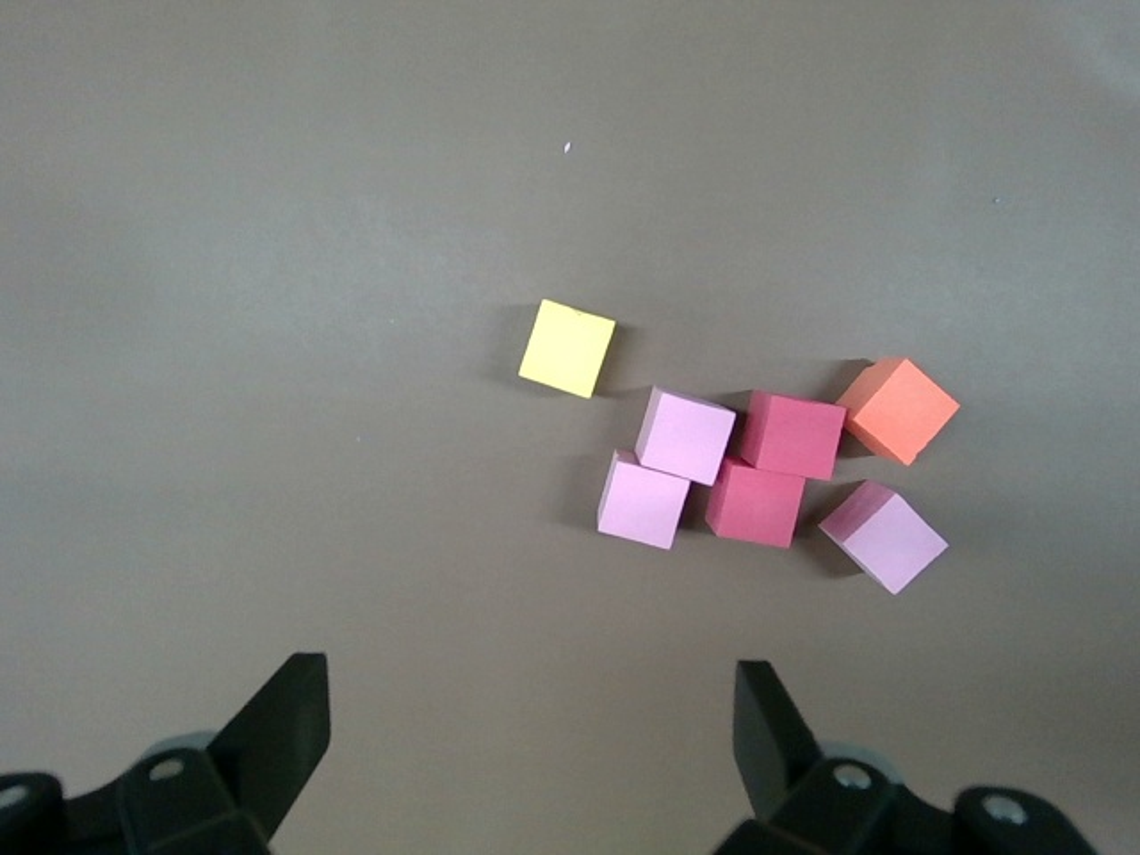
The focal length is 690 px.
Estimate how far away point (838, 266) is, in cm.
58.3
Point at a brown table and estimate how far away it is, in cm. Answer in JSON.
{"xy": [268, 268], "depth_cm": 58.8}
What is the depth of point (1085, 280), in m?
0.582
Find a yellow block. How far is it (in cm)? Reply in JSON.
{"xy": [570, 348], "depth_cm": 53.6}
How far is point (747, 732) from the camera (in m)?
0.140
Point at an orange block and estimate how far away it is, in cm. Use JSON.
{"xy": [898, 410], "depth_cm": 54.0}
